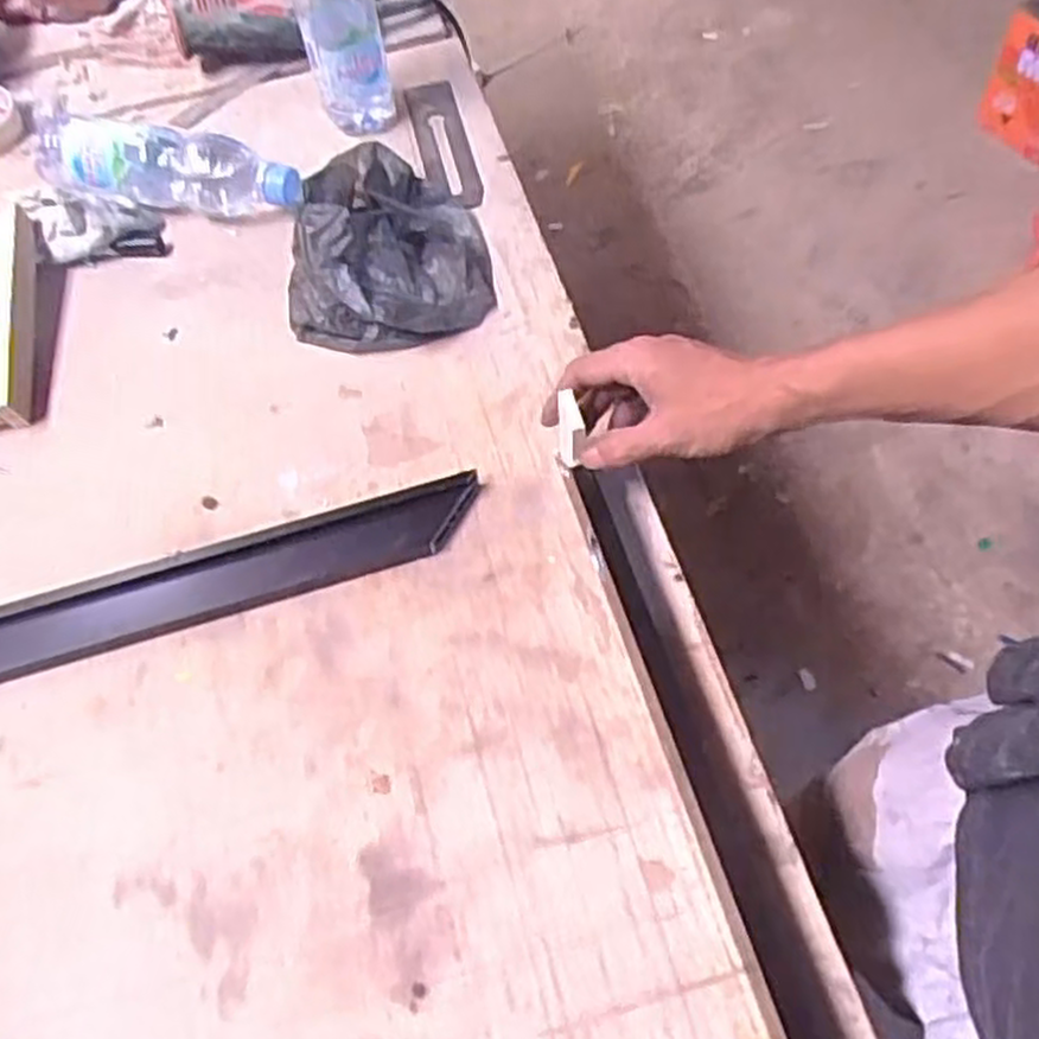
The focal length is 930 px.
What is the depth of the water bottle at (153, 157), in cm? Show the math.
Endpoints: (36, 149), (303, 188)
Actual size: about 23.4 cm
Size in the image = sqrt((303 - 36)^2 + (188 - 149)^2) = 270 px
Depth = focal length * actual size / size in the image = 930 * 23.4 / 270 = 80.6 cm
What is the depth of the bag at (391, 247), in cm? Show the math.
Endpoints: (375, 141), (375, 352)
Actual size: about 16.9 cm
Size in the image = 352 - 141 = 211 px
Depth = focal length * actual size / size in the image = 930 * 16.9 / 211 = 74.5 cm
